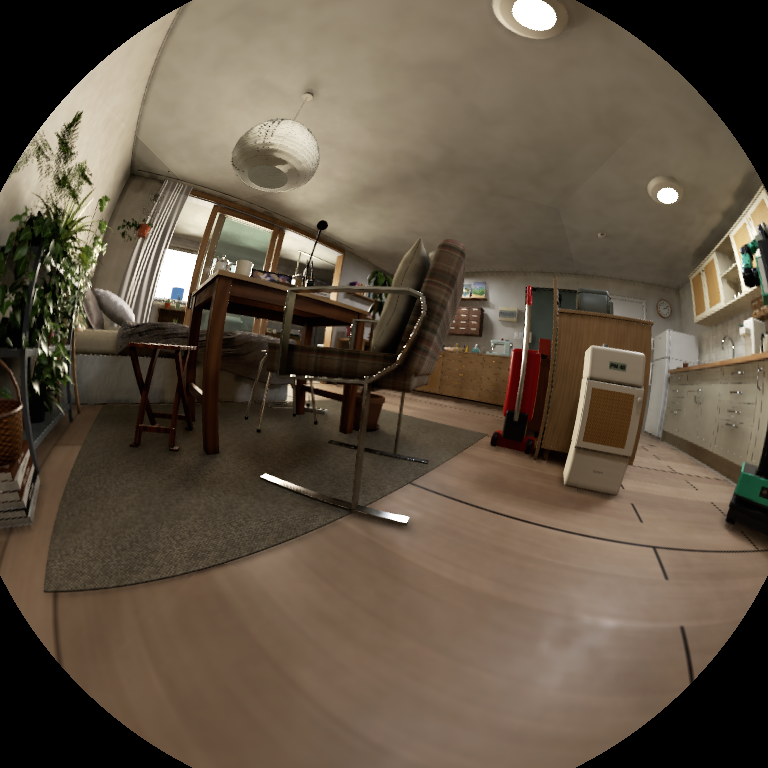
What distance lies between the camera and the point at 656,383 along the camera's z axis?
216.4 cm

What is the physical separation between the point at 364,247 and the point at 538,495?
418.0cm

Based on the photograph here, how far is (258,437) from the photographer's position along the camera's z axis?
3.908 feet

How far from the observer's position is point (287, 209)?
8.837 ft

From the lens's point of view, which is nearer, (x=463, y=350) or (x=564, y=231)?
(x=564, y=231)

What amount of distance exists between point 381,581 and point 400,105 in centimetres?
249.6

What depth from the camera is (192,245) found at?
3.30m

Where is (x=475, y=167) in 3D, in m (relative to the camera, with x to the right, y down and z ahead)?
(0.826, -1.955, 1.654)

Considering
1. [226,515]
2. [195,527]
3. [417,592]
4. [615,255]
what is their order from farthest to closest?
1. [615,255]
2. [226,515]
3. [195,527]
4. [417,592]

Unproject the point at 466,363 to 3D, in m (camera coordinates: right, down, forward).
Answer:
(1.243, -0.309, 3.755)

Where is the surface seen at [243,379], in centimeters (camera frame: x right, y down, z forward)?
(-115.2, -3.7, 190.7)

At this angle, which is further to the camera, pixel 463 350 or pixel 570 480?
pixel 463 350

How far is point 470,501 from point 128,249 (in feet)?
11.92

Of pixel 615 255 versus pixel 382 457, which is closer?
pixel 382 457

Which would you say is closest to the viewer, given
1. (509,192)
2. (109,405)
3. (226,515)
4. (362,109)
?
(226,515)

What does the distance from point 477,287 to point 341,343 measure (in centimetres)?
259.0

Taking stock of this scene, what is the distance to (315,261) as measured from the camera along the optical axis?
4667 mm

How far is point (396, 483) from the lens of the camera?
0.93 meters

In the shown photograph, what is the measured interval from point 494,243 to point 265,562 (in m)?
3.96

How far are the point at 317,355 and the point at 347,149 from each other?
7.199 feet

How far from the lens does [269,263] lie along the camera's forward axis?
3.02m

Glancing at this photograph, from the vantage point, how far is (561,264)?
301.3 cm

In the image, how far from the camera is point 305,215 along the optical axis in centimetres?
287.4
